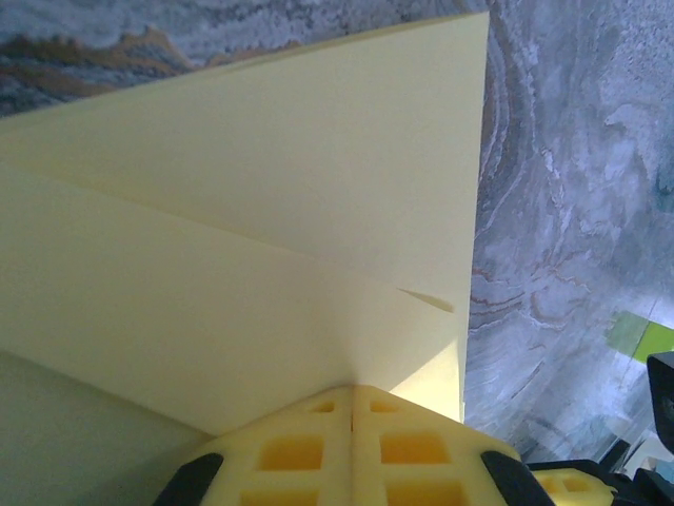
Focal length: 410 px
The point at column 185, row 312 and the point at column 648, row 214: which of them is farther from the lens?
The point at column 648, row 214.

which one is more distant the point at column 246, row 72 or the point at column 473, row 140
The point at column 473, row 140.

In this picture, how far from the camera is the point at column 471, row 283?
11.1 cm.

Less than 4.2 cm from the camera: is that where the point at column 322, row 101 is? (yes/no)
No.

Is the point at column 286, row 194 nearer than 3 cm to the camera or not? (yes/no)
No.

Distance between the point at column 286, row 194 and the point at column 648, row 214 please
21.0 cm.

